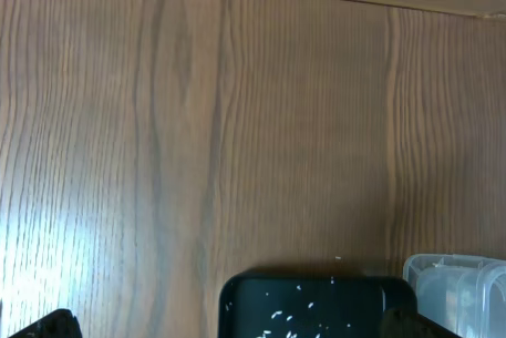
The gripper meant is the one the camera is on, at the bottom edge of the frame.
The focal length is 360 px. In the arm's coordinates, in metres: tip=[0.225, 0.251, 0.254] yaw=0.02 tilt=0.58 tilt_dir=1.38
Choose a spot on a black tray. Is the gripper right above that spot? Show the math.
Black tray: at (351, 300)
Going straight down, the gripper lands at: (188, 263)
Error right in the image ≈ 0.168 m
Error up in the image ≈ -0.037 m
Image right, in the arm's axes = (cos(yaw), sin(yaw)) = (cos(0.02), sin(0.02)) = (1.000, 0.020)
Image up, in the arm's axes = (-sin(yaw), cos(yaw)) = (-0.020, 1.000)
Move = error right · image right + error up · image up = 0.168 · (1.000, 0.020) + (-0.037) · (-0.020, 1.000) = (0.169, -0.034) m
New position = tip + move = (0.225, 0.251) + (0.169, -0.034) = (0.394, 0.217) m
Distance to move = √(0.169² + (-0.034)²) = 0.172 m
Lined up (within 0.02 m)? 0.172 ≥ 0.02, so no
